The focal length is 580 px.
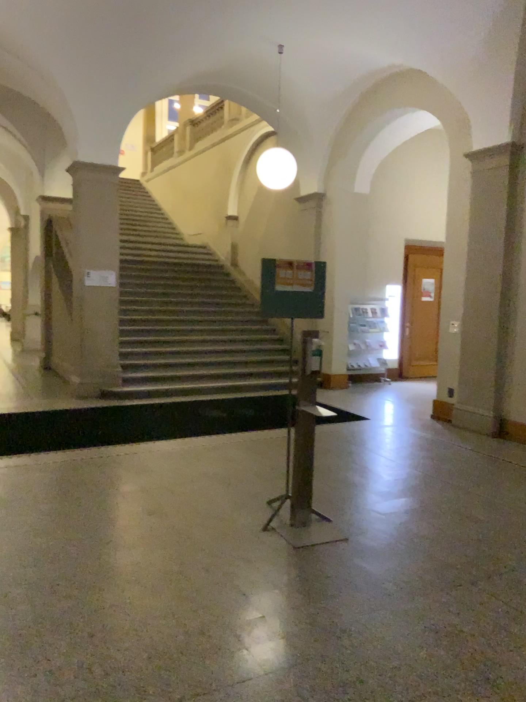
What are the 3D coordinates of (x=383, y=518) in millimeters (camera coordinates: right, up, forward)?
(856, -1230, 4113)

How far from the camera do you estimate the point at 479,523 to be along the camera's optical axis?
4.07 meters

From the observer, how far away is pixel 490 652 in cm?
262

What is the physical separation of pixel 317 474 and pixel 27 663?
9.58ft

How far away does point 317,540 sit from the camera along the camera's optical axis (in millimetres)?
3725

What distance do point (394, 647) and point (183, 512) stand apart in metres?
1.91

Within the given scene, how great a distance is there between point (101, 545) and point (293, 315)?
1.93m

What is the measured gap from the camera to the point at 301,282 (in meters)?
4.04

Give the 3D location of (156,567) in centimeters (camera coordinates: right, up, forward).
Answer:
(-60, -127, 330)

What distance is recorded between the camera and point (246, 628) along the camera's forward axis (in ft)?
9.06

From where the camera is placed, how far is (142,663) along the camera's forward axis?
8.09ft

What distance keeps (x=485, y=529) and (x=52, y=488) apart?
10.5 feet

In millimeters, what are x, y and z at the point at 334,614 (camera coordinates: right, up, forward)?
(358, -1340, 2893)

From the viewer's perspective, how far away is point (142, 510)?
4164mm

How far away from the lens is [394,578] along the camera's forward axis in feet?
10.7

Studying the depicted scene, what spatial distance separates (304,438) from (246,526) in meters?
0.72

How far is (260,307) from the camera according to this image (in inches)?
160
